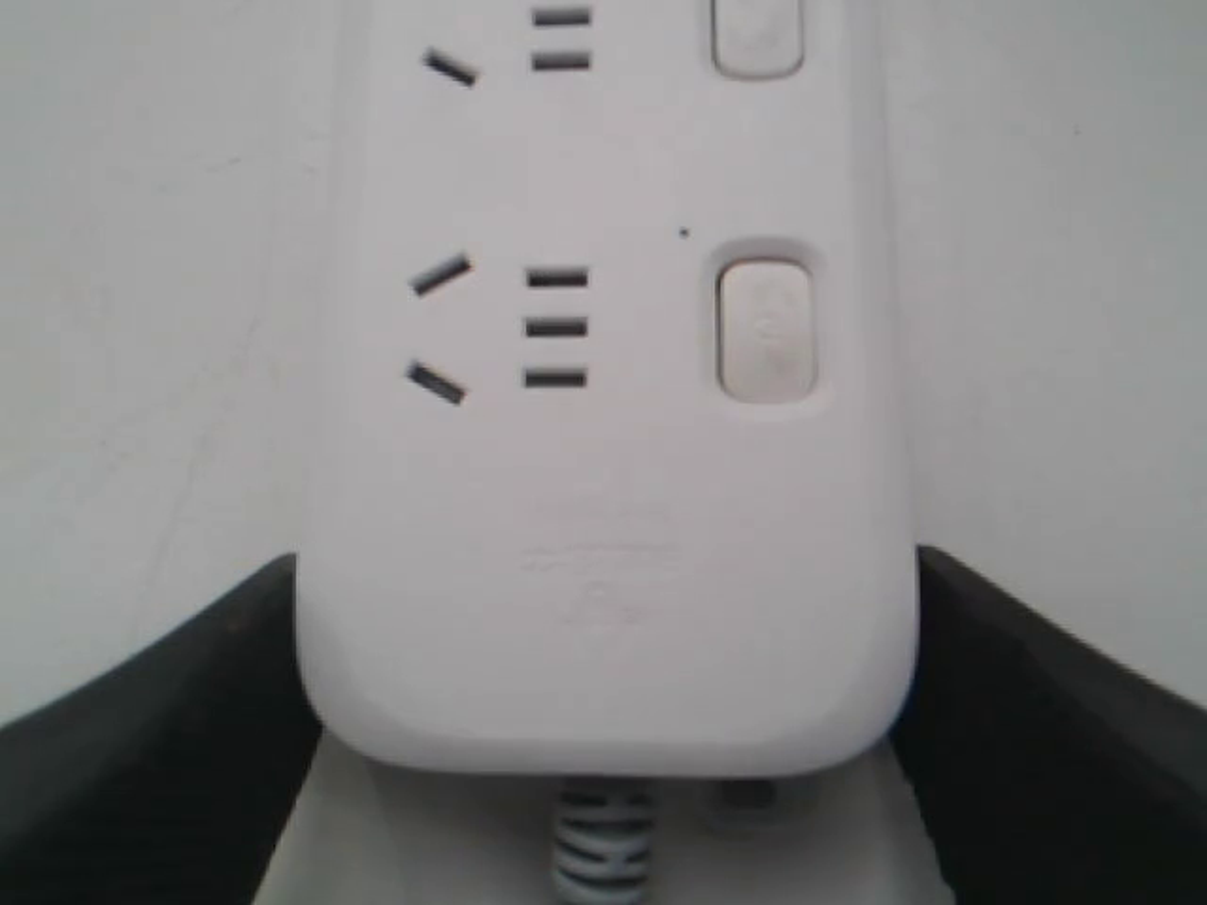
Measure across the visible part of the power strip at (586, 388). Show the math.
Actual span: about 6.8 cm
Edge pixels: (323, 388), (892, 388)
Span in the image = 892 - 323 = 569 px
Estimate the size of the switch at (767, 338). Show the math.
Actual span: about 1.7 cm
Edge pixels: (767, 261), (767, 402)
Span in the image = 402 - 261 = 141 px
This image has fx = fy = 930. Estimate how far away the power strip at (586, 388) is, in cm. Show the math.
Distance = focal length * actual span / span in the image = 930 * 6.8 / 569 = 11.1 cm
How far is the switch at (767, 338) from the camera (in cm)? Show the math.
Distance = focal length * actual span / span in the image = 930 * 1.7 / 141 = 11.2 cm
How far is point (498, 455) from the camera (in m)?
0.108
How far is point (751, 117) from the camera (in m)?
0.117
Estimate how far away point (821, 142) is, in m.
0.115
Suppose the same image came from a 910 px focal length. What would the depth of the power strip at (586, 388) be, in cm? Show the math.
Distance = focal length * actual span / span in the image = 910 * 6.8 / 569 = 10.9 cm
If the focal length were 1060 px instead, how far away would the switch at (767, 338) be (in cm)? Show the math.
Distance = focal length * actual span / span in the image = 1060 * 1.7 / 141 = 12.8 cm
